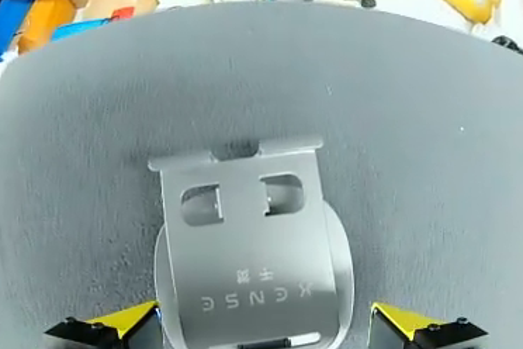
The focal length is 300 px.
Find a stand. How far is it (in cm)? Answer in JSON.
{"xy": [252, 252], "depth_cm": 10.3}
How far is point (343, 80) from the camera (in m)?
0.130
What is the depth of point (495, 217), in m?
0.128
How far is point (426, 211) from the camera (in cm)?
12.6
